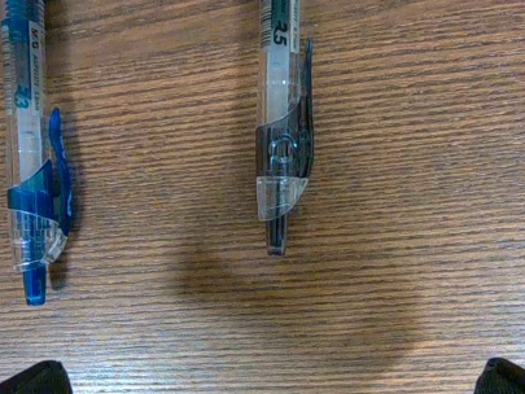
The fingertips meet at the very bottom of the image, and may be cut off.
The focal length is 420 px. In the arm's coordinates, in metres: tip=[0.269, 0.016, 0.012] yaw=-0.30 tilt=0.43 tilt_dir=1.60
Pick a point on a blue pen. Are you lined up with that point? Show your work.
Blue pen: pixel (38, 205)
Where the gripper would land: (289, 351)
Offset right in the picture ≈ -0.069 m
Offset up in the picture ≈ 0.040 m
Picture right, in the arm's axes = (cos(yaw), sin(yaw)) = (cos(-0.30), sin(-0.30)) = (0.955, -0.296)
Picture up, in the arm's axes = (-sin(yaw), cos(yaw)) = (0.296, 0.955)
Move = offset right × picture right + offset up × picture up = -0.069 × (0.955, -0.296) + 0.040 × (0.296, 0.955) = (-0.054, 0.059) m
New position = tip + move = (0.269, 0.016) + (-0.054, 0.059) = (0.215, 0.075) m
Length of the move = √((-0.054)² + 0.059²) = 0.080 m
Lined up (within 0.02 m)? 0.080 ≥ 0.02, so no
